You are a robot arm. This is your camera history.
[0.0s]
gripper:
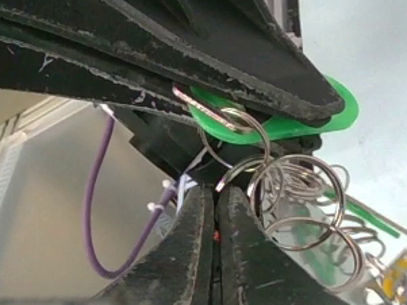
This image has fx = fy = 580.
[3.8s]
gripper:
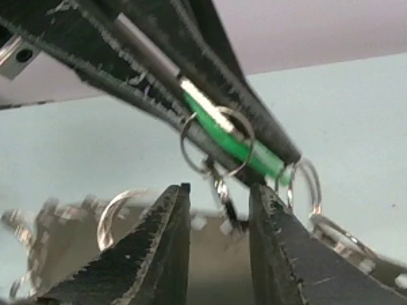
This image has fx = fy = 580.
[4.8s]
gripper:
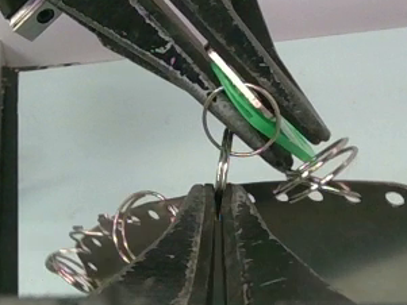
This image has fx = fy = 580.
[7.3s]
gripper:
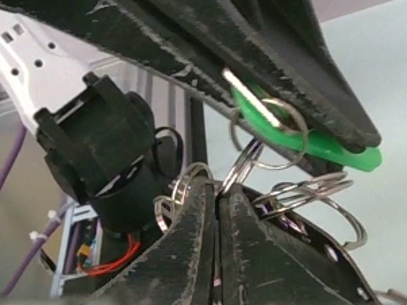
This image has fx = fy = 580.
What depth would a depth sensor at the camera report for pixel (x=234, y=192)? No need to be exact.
13 cm.
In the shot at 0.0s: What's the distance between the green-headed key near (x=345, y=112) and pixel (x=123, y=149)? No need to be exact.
59 cm.
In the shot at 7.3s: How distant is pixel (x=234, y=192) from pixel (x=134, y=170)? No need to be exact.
36 cm.
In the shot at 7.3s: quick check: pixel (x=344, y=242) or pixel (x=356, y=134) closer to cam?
Pixel (x=356, y=134).
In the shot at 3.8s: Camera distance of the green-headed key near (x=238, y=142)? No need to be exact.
15 cm.
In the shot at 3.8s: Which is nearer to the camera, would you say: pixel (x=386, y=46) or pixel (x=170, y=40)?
Pixel (x=170, y=40).
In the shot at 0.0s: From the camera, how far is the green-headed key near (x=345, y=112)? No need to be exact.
14 cm.
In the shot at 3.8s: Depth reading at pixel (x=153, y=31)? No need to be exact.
14 cm.
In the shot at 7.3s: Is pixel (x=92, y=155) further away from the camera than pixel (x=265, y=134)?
Yep.
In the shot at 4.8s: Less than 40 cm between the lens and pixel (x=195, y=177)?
Nope.
